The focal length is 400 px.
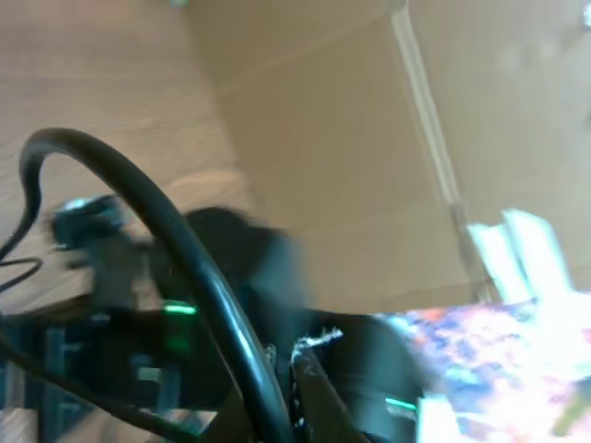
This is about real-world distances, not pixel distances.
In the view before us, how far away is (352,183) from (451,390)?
540mm

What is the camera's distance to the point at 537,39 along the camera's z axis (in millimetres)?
651

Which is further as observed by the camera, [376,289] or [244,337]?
[376,289]

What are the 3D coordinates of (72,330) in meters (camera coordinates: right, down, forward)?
(-0.123, 0.060, 0.217)

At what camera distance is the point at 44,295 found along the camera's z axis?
1.682 ft

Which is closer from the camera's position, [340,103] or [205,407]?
[205,407]

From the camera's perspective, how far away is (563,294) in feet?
2.499

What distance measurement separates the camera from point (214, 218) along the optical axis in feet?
0.660

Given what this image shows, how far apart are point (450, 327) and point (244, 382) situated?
36.07 inches

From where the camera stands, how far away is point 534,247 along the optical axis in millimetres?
756

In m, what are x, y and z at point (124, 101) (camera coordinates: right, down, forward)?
(-0.302, -0.213, 0.702)

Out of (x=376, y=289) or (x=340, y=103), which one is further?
(x=376, y=289)

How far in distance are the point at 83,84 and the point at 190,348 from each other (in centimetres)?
58.6

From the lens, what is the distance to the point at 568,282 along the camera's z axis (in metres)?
0.751

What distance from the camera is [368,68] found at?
775 millimetres

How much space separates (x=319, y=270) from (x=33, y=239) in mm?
617

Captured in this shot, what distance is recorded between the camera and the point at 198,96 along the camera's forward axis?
0.888 m

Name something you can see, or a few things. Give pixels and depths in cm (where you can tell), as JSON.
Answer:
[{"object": "black cord", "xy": [158, 215]}, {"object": "cardboard wall", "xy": [385, 160], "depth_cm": 82.1}]
